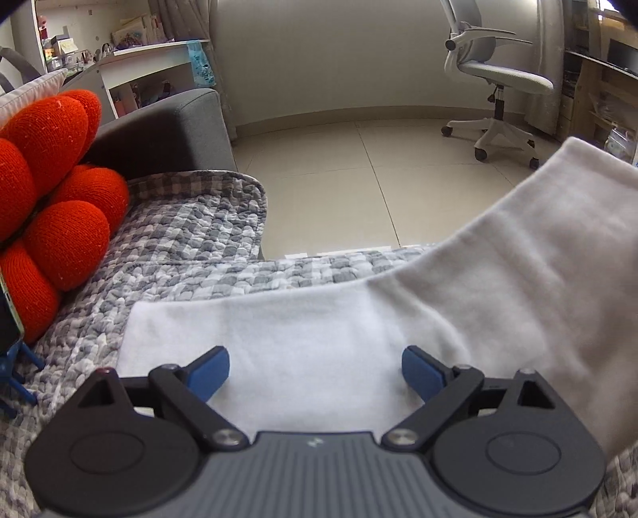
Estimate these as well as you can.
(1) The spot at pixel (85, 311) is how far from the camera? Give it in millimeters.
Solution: Close to 260 millimeters.
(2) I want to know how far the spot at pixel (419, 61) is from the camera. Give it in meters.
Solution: I'd say 1.402 meters.
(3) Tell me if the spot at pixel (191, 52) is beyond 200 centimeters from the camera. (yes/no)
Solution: no
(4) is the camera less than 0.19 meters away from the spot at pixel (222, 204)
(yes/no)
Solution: no
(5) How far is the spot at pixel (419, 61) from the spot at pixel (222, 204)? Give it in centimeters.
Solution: Around 177.5 centimeters, point to point.
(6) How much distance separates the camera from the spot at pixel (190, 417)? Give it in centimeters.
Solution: The spot at pixel (190, 417) sits about 6.6 centimeters away.
